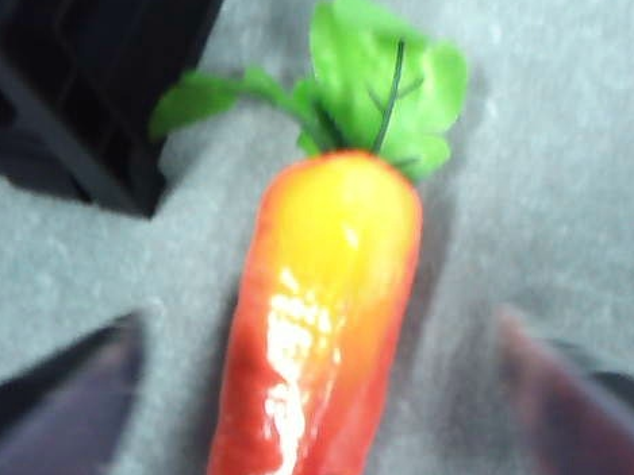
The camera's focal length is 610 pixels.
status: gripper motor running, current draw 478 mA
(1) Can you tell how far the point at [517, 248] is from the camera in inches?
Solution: 6.3 inches
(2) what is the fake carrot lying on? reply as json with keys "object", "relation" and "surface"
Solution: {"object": "fake carrot", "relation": "on", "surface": "grey surface"}
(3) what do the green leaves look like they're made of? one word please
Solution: fabric
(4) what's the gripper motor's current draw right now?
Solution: 478 mA
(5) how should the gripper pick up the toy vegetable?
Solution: close the jaws gently around its sides
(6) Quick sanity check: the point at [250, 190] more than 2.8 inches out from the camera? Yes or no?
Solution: yes
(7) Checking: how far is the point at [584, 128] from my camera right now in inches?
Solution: 6.7 inches
